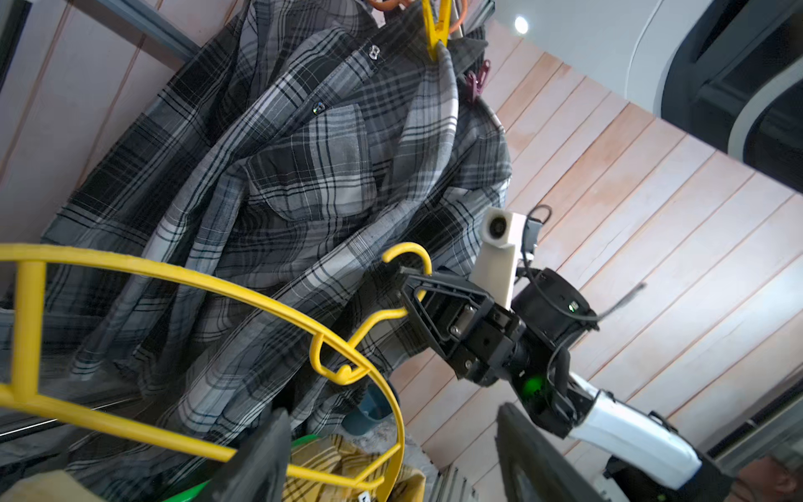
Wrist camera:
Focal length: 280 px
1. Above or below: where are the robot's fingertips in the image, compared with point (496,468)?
above
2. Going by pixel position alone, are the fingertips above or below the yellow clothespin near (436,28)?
below
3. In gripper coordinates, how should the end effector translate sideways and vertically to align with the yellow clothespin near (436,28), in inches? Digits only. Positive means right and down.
[1.5, -5.8]
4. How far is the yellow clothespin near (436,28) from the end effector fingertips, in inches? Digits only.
11.8
